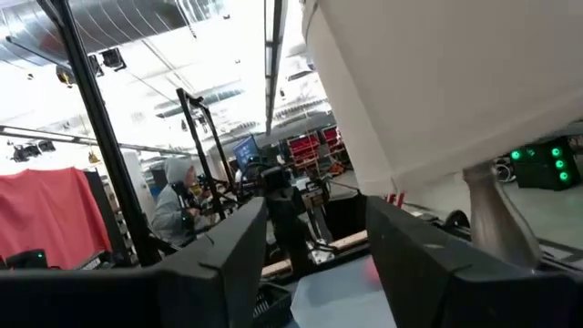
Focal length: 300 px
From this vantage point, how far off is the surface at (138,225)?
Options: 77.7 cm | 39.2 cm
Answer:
77.7 cm
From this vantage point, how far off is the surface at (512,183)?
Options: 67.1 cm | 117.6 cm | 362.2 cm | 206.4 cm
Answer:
362.2 cm
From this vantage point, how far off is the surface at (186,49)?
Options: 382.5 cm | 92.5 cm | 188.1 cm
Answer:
382.5 cm
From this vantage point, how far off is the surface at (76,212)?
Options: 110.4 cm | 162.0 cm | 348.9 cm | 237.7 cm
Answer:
348.9 cm
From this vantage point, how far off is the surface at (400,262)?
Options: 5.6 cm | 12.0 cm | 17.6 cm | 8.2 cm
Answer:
8.2 cm
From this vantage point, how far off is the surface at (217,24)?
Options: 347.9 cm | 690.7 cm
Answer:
347.9 cm
